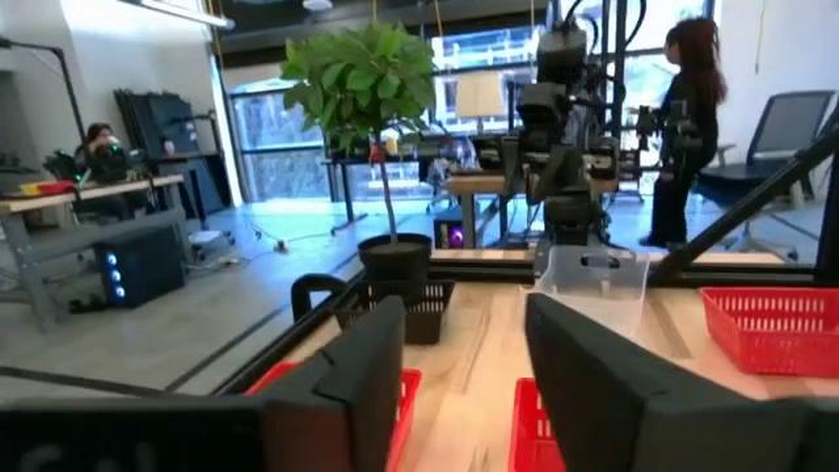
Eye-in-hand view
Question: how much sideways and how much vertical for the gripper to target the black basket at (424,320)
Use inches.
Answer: left: 0.4, then down: 8.9

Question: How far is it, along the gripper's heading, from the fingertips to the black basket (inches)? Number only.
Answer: 14.9

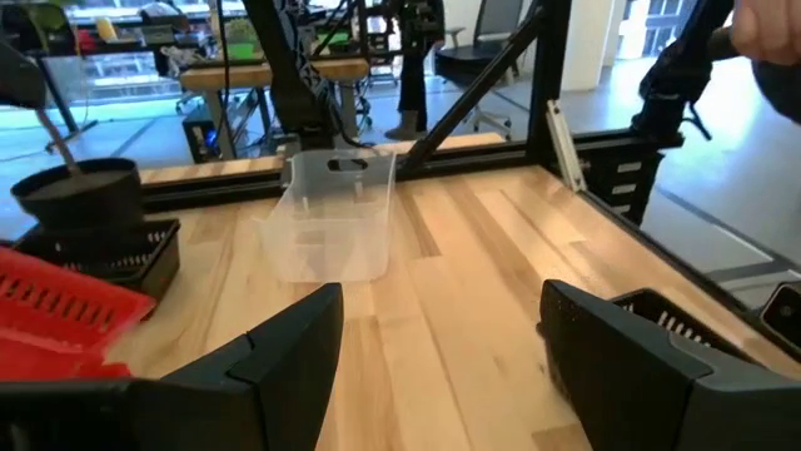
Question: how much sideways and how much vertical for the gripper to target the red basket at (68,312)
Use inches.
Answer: left: 8.3, then down: 2.9

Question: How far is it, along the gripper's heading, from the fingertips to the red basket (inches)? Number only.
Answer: 4.4

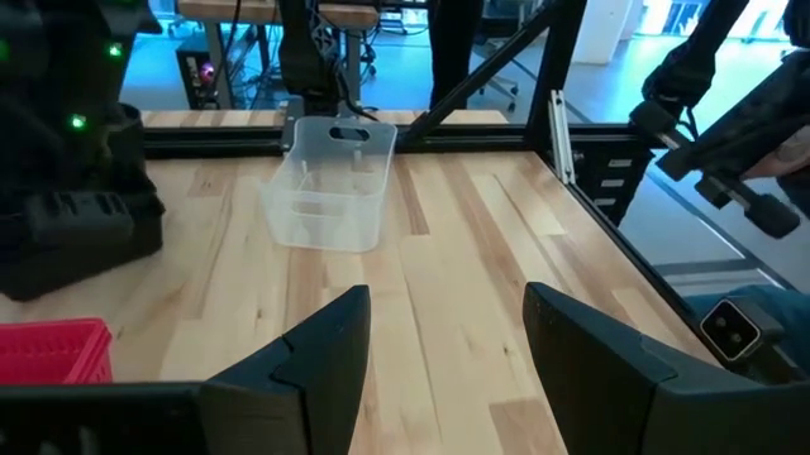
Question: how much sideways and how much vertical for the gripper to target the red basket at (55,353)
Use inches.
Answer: left: 10.4, then down: 5.0

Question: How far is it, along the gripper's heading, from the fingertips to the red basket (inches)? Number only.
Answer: 5.8

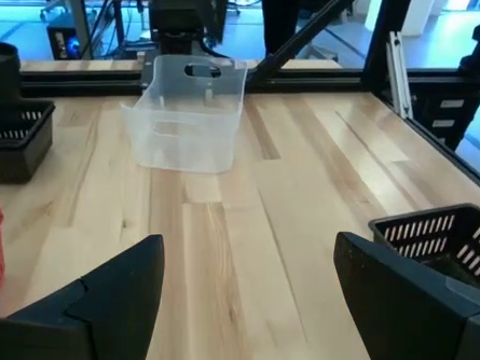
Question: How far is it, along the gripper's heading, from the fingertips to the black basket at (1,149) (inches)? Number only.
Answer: 10.2

